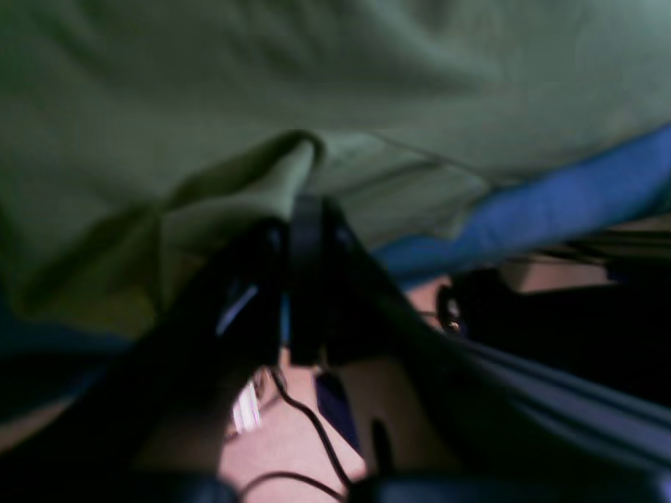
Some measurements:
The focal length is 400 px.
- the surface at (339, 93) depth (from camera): 17.2 cm
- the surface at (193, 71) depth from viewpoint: 15.0 cm
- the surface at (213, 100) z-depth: 15.6 cm
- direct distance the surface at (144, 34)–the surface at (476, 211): 18.6 cm
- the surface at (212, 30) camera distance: 14.9 cm
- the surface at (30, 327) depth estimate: 13.1 cm
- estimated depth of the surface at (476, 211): 23.5 cm
